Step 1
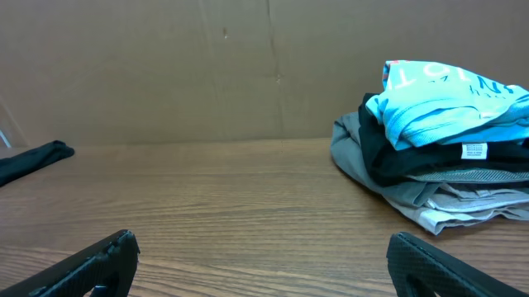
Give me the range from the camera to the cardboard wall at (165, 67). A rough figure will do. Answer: 64 centimetres.
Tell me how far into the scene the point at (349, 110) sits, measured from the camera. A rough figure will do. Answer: 60 centimetres.
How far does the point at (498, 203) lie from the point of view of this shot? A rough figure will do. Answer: 32 centimetres.
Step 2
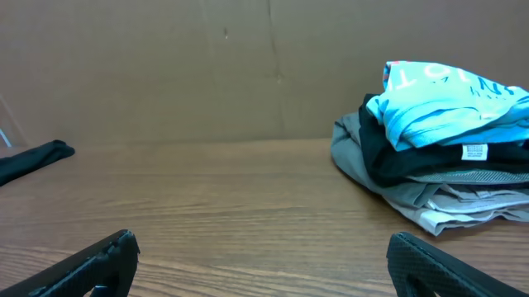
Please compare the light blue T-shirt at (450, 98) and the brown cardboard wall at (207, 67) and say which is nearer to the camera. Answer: The light blue T-shirt.
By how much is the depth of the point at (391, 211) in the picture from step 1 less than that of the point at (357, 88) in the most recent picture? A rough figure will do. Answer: 21 centimetres.
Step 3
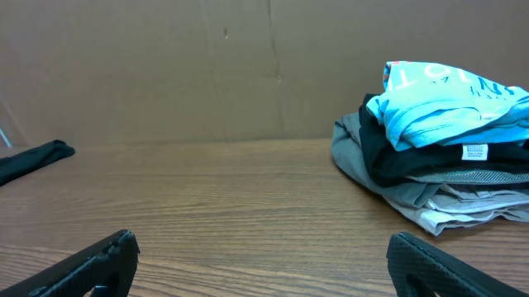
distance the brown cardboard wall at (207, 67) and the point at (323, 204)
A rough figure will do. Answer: 41 centimetres.
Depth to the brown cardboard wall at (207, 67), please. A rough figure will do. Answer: 62 centimetres.
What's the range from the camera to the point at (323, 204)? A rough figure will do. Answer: 41 centimetres.
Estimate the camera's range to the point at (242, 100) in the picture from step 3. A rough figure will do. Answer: 64 centimetres.
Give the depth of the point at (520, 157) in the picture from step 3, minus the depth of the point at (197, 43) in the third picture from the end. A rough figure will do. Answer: -30 centimetres.
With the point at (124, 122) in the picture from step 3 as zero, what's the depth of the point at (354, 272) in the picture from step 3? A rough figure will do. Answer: -44 centimetres.
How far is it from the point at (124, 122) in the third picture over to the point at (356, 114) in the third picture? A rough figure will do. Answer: 60 centimetres.
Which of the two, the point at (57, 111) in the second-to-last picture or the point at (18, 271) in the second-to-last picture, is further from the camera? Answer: The point at (57, 111) in the second-to-last picture.
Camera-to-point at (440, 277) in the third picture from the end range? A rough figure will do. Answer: 7 centimetres.
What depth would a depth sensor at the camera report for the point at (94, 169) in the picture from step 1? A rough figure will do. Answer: 63 centimetres.
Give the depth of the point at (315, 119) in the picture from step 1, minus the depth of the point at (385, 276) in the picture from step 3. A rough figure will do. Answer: 34 centimetres.
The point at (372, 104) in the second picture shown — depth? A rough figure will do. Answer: 38 centimetres.
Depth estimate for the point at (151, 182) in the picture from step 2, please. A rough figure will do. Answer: 54 centimetres.
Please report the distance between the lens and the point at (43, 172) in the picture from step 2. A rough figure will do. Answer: 65 centimetres.
